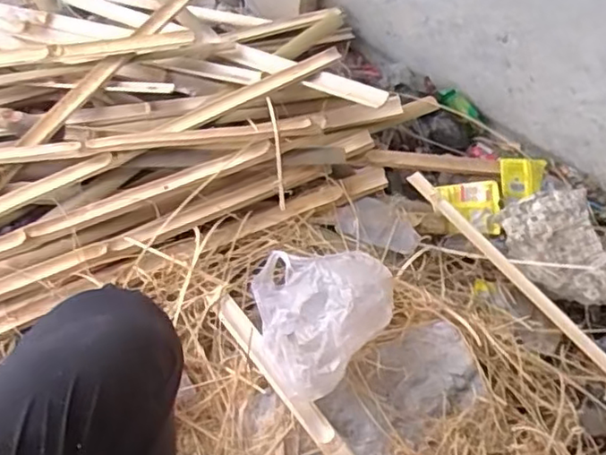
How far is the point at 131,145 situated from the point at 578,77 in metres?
0.770

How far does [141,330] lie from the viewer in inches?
18.38

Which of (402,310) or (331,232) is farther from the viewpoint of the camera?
(331,232)

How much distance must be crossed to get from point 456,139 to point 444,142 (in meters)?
0.023

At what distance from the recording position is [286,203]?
3.496 ft

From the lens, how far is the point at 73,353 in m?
0.443

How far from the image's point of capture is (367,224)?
1.095m

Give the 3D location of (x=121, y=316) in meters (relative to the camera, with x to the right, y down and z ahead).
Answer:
(-0.138, 0.068, 0.461)

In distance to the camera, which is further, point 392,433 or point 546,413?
point 546,413

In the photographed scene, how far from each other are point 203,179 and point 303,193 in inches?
6.86

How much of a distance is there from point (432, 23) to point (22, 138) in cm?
78.1

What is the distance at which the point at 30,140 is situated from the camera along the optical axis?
3.340 feet

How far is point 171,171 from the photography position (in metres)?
1.034

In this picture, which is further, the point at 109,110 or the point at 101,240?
the point at 109,110

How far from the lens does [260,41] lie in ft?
4.069

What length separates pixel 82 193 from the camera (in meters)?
1.009

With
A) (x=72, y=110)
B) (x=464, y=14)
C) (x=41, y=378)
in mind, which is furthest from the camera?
(x=464, y=14)

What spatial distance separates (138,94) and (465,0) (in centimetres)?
61.4

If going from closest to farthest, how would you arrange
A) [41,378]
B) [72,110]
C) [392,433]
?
[41,378] < [392,433] < [72,110]

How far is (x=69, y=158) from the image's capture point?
3.311 ft

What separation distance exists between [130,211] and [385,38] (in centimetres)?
65.7

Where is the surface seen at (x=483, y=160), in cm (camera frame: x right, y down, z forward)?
(34.7, -12.8, 119.8)

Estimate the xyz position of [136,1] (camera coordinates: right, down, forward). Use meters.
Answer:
(-0.360, -0.489, 1.318)
